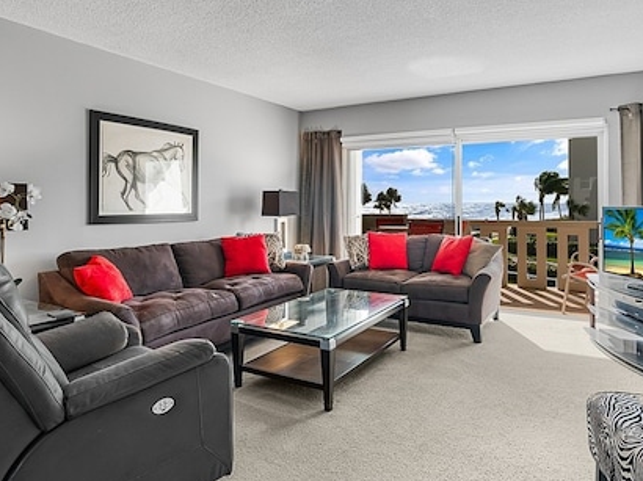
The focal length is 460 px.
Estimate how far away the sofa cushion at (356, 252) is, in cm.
501.2
